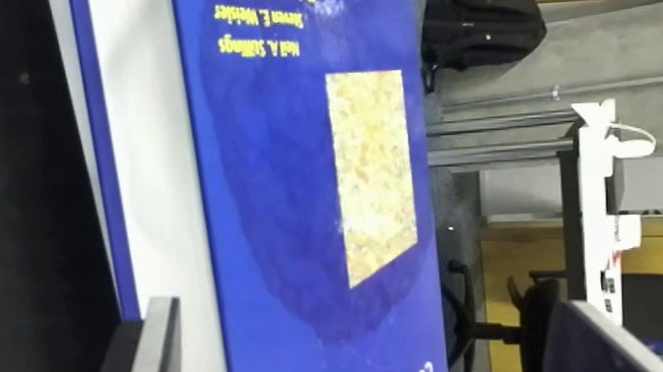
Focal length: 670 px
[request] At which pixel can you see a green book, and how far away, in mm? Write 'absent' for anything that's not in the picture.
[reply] absent
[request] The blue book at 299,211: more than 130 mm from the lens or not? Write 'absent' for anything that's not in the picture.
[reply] yes
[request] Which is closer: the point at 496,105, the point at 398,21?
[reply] the point at 398,21
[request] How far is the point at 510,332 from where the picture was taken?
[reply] about 2891 mm
